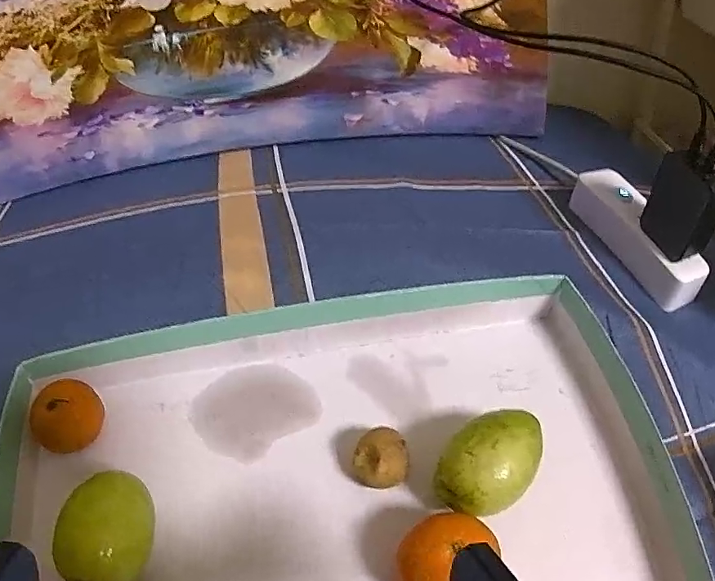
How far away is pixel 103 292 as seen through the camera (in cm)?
27.0

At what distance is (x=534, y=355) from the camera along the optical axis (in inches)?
10.07

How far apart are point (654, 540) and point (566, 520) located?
0.05 m

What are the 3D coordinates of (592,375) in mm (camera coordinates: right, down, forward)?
(124, 36, 239)

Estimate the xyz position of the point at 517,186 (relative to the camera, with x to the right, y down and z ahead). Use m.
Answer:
(0.127, -0.085, 0.376)

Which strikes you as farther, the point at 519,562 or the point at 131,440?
the point at 131,440

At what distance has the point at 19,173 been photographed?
35.0cm

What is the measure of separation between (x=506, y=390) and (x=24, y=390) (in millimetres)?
236

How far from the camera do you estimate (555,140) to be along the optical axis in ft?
1.47

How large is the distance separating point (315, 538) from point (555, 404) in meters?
0.14

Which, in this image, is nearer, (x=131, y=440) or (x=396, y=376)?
(x=131, y=440)

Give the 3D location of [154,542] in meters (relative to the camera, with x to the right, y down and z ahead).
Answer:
(-0.080, 0.101, 0.172)

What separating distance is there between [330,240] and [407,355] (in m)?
0.09

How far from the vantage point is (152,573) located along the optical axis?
16.2 cm

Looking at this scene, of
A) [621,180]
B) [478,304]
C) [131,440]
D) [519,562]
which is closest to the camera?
[519,562]

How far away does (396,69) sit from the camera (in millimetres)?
388

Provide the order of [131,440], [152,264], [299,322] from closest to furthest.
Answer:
[131,440], [299,322], [152,264]

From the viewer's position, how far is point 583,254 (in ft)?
1.07

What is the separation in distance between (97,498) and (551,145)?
1.486ft

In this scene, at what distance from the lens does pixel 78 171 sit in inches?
14.44

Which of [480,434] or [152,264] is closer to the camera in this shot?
[480,434]

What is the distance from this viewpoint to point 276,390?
9.06 inches

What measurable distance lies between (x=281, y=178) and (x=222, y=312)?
13.7 centimetres
